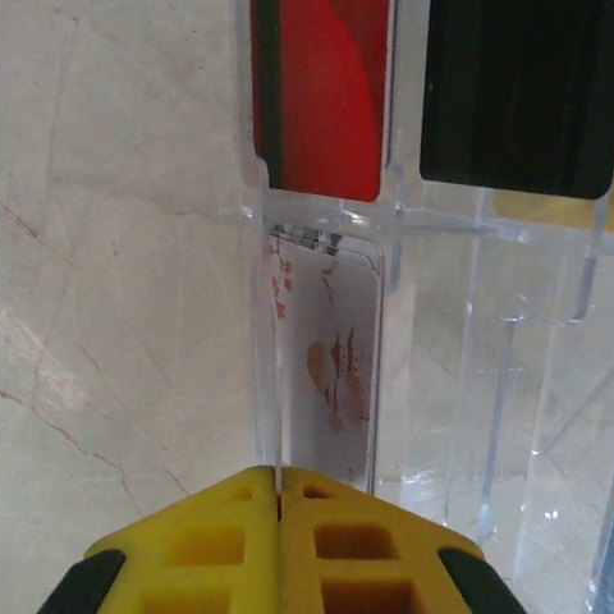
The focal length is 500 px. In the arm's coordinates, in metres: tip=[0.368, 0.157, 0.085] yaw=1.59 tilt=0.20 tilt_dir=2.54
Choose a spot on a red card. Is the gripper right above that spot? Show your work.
Red card: pixel (322, 90)
Where the gripper would land: (251, 354)
Error right in the image: about 0.014 m
Error up in the image: about 0.074 m
Image right, in the arm's axes = (cos(yaw), sin(yaw)) = (cos(1.59), sin(1.59)) = (-0.019, 1.000)
Image up, in the arm's axes = (-sin(yaw), cos(yaw)) = (-1.000, -0.019)
Move = error right * image right + error up * image up = 0.014 * (-0.019, 1.000) + 0.074 * (-1.000, -0.019) = (-0.074, 0.013) m
Goal = tip + move = (0.368, 0.157) + (-0.074, 0.013) = (0.294, 0.170) m
Distance to move = sqrt((-0.074)^2 + 0.013^2) = 0.075 m
Lined up (within 0.02 m)? 0.075 >= 0.02, so no
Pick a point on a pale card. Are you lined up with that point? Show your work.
Pale card: pixel (329, 360)
Where the gripper would land: (251, 354)
Error right in the image: about 0.016 m
Error up in the image: about 0.015 m
Image right, in the arm's axes = (cos(yaw), sin(yaw)) = (cos(1.59), sin(1.59)) = (-0.019, 1.000)
Image up, in the arm's axes = (-sin(yaw), cos(yaw)) = (-1.000, -0.019)
Move = error right * image right + error up * image up = 0.016 * (-0.019, 1.000) + 0.015 * (-1.000, -0.019) = (-0.015, 0.016) m
Goal = tip + move = (0.368, 0.157) + (-0.015, 0.016) = (0.353, 0.173) m
Distance to move = sqrt((-0.015)^2 + 0.016^2) = 0.022 m
Lined up (within 0.02 m)? 0.022 >= 0.02, so no
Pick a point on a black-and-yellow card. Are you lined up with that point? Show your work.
Black-and-yellow card: pixel (534, 90)
Where the gripper would land: (251, 354)
Error right in the image: about 0.051 m
Error up in the image: about 0.072 m
Image right, in the arm's axes = (cos(yaw), sin(yaw)) = (cos(1.59), sin(1.59)) = (-0.019, 1.000)
Image up, in the arm's axes = (-sin(yaw), cos(yaw)) = (-1.000, -0.019)
Move = error right * image right + error up * image up = 0.051 * (-0.019, 1.000) + 0.072 * (-1.000, -0.019) = (-0.073, 0.050) m
Goal = tip + move = (0.368, 0.157) + (-0.073, 0.050) = (0.295, 0.207) m
Distance to move = sqrt((-0.073)^2 + 0.050^2) = 0.088 m
Lined up (within 0.02 m)? 0.088 >= 0.02, so no
